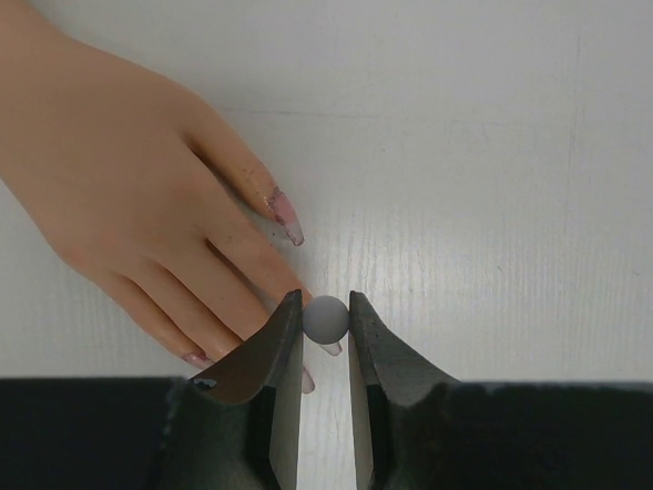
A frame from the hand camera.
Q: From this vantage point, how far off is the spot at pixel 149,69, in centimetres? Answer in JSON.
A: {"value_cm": 19.5}
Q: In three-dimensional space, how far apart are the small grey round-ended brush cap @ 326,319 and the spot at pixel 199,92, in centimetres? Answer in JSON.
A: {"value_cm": 12.6}
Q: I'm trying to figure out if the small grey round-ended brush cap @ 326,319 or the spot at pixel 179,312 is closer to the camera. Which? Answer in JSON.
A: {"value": "small grey round-ended brush cap @ 326,319"}
